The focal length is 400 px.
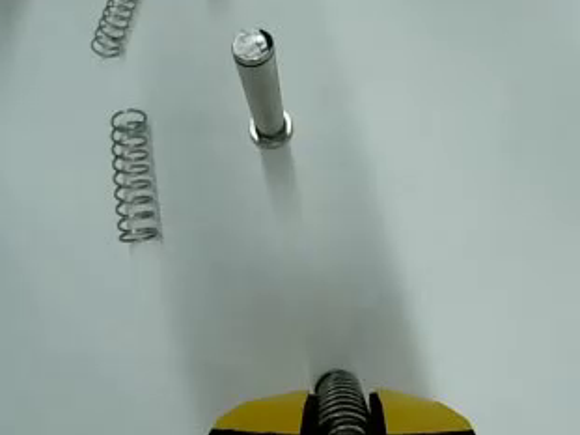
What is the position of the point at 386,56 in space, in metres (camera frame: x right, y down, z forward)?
(0.041, -0.070, 0.159)

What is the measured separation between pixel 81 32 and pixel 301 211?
0.151 m

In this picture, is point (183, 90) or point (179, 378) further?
point (183, 90)

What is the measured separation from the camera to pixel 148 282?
0.143 meters

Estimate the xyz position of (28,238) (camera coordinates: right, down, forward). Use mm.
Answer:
(-117, 8, 149)

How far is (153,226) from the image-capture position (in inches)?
5.81

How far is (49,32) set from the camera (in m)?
0.173

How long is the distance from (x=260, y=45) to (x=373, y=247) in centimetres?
8.1

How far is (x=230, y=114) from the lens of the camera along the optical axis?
156 millimetres

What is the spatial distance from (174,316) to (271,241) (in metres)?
0.046

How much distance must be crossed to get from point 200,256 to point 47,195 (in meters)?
0.080

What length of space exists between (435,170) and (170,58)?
124 mm

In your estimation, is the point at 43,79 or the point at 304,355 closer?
the point at 304,355

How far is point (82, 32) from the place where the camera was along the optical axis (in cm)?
17.1

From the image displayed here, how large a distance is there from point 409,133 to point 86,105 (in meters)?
0.143

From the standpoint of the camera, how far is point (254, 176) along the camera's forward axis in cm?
15.0

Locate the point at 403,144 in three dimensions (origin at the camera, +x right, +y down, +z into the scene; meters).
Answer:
(0.045, -0.029, 0.150)

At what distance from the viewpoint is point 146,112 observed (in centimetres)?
15.8

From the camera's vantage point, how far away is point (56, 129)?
15.9 centimetres

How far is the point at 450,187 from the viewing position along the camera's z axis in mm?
146
